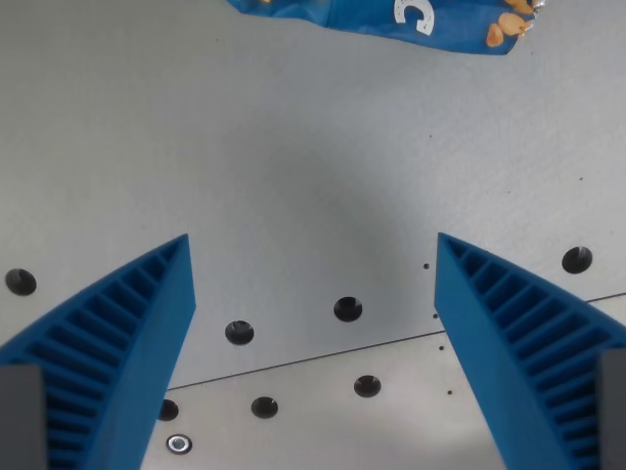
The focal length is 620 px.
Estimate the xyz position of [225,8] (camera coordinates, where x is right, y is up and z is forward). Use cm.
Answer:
(-4.3, 11.2, 31.0)

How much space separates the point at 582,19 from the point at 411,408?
0.257 metres

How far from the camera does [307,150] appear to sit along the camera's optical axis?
34.1cm

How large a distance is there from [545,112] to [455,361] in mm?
166

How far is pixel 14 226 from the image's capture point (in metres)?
0.358

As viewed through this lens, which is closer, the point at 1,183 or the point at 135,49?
the point at 135,49

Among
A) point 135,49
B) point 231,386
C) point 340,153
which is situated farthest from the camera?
point 231,386

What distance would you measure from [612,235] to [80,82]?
0.309 metres

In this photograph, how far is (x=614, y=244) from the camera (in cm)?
36.7

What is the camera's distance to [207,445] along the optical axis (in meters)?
0.429

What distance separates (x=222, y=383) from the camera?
40.6cm

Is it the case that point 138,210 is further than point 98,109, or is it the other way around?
point 138,210

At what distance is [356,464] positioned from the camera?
17.25 inches

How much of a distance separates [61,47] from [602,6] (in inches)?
10.72

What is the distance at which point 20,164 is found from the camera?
342 mm

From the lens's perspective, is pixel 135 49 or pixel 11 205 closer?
pixel 135 49

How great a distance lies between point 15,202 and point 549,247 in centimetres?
30.9

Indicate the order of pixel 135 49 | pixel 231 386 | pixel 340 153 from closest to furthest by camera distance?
pixel 135 49
pixel 340 153
pixel 231 386

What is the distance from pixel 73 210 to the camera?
0.354 m

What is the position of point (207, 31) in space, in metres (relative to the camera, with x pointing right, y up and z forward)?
(-0.053, 0.102, 0.314)

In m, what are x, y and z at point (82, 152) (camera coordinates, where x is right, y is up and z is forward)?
(-0.125, 0.045, 0.340)

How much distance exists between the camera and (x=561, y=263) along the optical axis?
1.223 feet

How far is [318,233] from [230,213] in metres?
0.052
